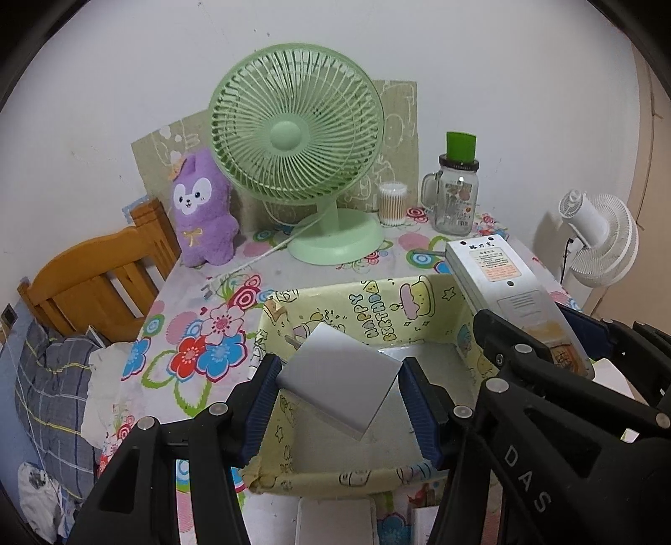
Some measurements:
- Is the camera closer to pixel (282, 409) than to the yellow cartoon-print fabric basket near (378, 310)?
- Yep
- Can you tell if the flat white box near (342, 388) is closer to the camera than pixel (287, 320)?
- Yep
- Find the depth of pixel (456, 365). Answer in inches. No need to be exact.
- Approximately 9 in.
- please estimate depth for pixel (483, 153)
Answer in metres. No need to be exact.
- Depth: 0.46 m.
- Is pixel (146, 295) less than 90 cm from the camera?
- Yep
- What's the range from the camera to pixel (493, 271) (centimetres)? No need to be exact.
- The depth is 13 cm.
